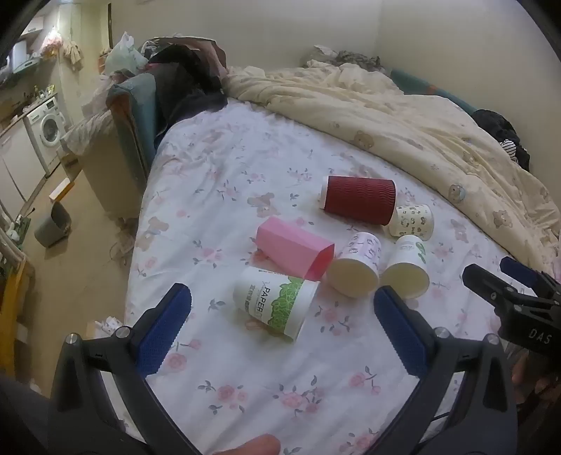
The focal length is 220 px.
Q1. The spot at x=315, y=348 is how far from the camera? Reply in plain English.
A1. The spot at x=315, y=348 lies at roughly 223 millimetres from the camera.

Q2. Distance from the spot at x=451, y=232 to the spot at x=206, y=180? Reply in plain English.
A2. As the crow flies, the spot at x=206, y=180 to the spot at x=451, y=232 is 517 millimetres.

Q3. How far off is the spot at x=359, y=215 from whoever took this picture? Reply in plain English.
A3. The distance from the camera to the spot at x=359, y=215 comes out to 351 millimetres.

Q4. How far away from the viewer does the spot at x=296, y=218 sit? Reply in plain English.
A4. The distance from the camera to the spot at x=296, y=218 comes out to 364 millimetres.

Q5. What depth would a depth sensor at the camera report for the spot at x=332, y=238? Reply in plain English.
A5. The camera sees the spot at x=332, y=238 at a depth of 339 millimetres.

Q6. How far apart, point to point, are the spot at x=359, y=215 and the spot at x=315, y=348? Reply in plain English.
A6. The direct distance between the spot at x=359, y=215 and the spot at x=315, y=348 works out to 227 millimetres.

Q7. the depth at the spot at x=311, y=295? Reply in plain English.
A7. The distance between the lens and the spot at x=311, y=295 is 200 millimetres.

